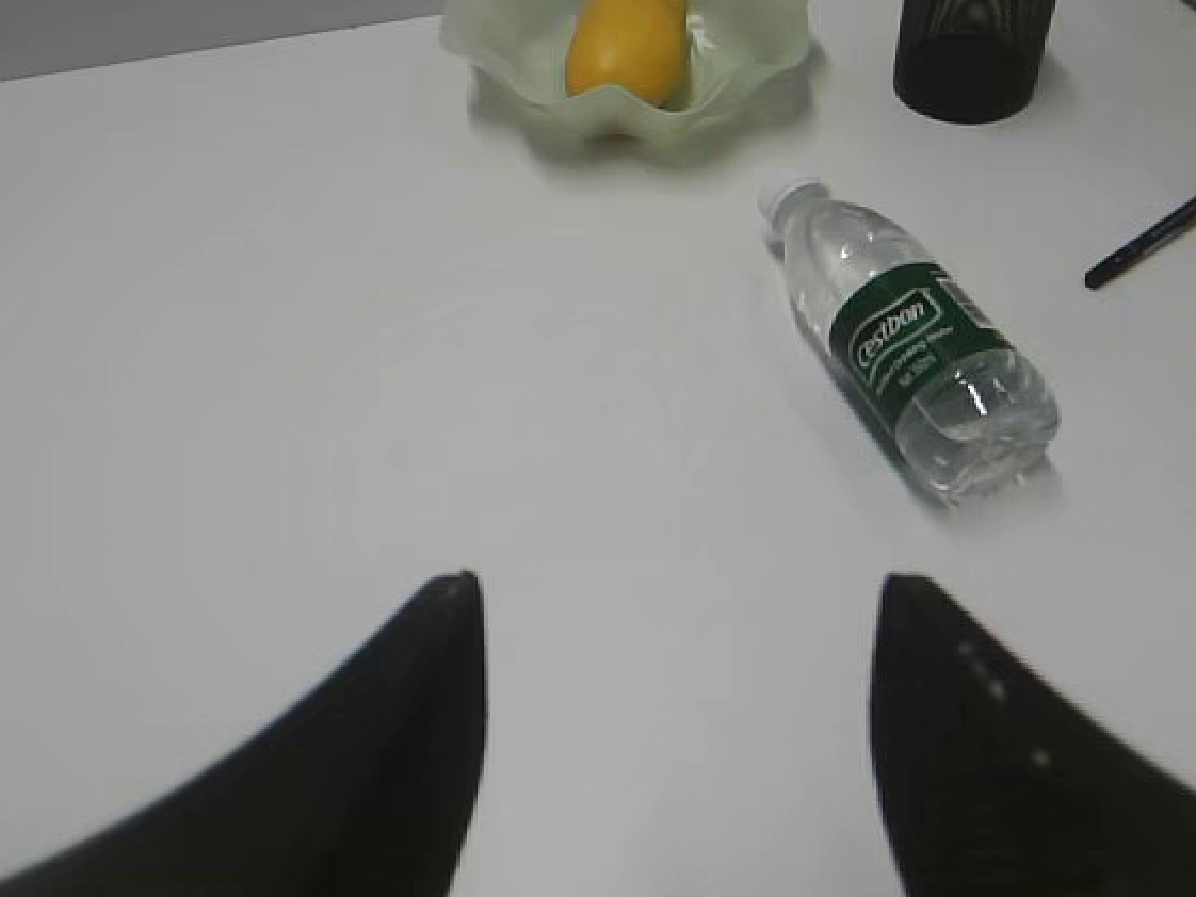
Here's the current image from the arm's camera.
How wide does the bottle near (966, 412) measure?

5.7 cm

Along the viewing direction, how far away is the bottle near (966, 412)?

39.2 cm

